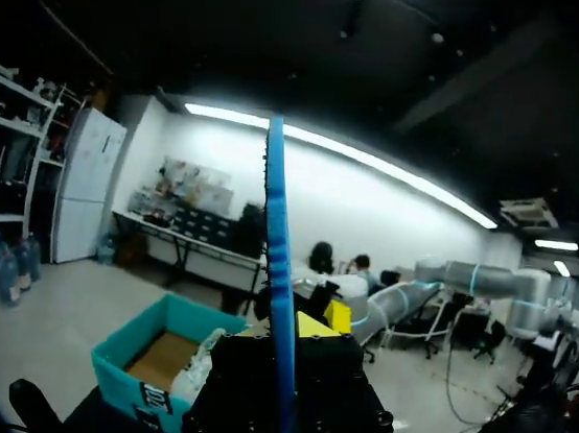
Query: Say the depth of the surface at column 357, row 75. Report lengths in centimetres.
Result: Its depth is about 229.8 cm.
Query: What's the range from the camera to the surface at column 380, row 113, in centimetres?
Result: 285.2 cm from the camera.
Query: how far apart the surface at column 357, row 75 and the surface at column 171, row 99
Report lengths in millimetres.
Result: The distance is about 2807 mm.
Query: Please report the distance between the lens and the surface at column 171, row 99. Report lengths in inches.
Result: About 112.3 in.
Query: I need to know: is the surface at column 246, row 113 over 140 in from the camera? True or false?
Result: false
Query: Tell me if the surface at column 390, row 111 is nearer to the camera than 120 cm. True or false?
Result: false
